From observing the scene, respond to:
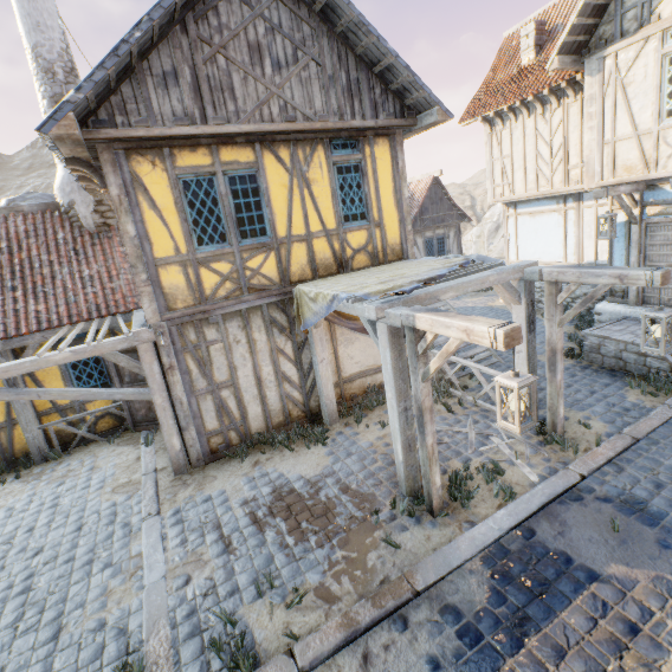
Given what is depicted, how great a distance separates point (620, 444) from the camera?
241 inches

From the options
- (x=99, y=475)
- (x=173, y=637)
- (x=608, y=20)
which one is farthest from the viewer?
(x=608, y=20)

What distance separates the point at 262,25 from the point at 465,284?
5.60 m

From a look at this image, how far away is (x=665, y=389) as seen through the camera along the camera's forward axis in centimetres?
726

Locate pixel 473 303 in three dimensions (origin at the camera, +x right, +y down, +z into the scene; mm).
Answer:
(5843, -1410, 15980)

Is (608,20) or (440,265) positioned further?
(608,20)

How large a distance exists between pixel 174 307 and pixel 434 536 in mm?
5484

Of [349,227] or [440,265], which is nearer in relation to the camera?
[440,265]

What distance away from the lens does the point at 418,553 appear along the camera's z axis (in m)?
4.91

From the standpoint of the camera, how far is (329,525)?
558cm

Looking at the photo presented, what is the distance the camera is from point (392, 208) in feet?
27.5

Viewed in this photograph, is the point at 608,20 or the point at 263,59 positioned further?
the point at 608,20

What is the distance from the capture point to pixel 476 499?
18.4 ft

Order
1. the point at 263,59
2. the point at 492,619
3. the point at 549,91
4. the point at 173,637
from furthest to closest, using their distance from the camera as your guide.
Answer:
the point at 549,91, the point at 263,59, the point at 173,637, the point at 492,619

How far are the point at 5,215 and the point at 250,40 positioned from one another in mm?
7634

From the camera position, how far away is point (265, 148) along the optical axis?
691 centimetres

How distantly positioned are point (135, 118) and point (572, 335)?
11.2 metres

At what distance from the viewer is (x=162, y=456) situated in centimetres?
816

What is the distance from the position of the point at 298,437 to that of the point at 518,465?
408 centimetres

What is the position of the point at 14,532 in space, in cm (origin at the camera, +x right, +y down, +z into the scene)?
(-541, 330, 655)

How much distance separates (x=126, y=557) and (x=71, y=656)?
129 centimetres

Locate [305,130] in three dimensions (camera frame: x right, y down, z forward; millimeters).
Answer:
(-566, -3863, 6938)

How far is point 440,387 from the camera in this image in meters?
8.68
